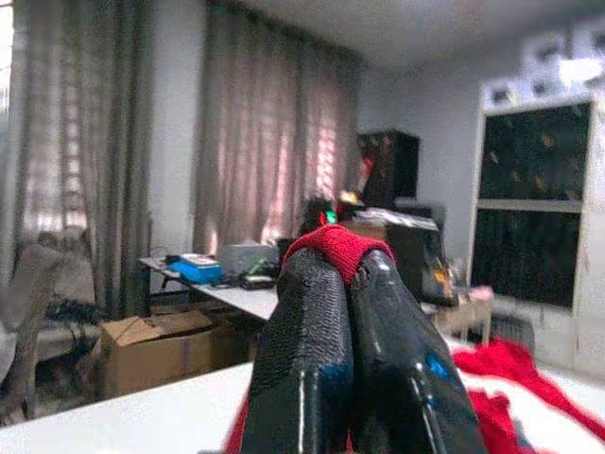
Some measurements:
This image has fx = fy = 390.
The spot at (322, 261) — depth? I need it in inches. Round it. Maybe 3 in.
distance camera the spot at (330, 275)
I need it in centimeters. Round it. Roughly 8 cm from the viewpoint.
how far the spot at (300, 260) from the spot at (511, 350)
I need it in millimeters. Estimated: 884 mm.
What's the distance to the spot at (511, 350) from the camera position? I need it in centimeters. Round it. Approximately 81 cm.
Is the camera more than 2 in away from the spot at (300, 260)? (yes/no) Yes
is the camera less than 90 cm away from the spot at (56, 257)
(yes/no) No
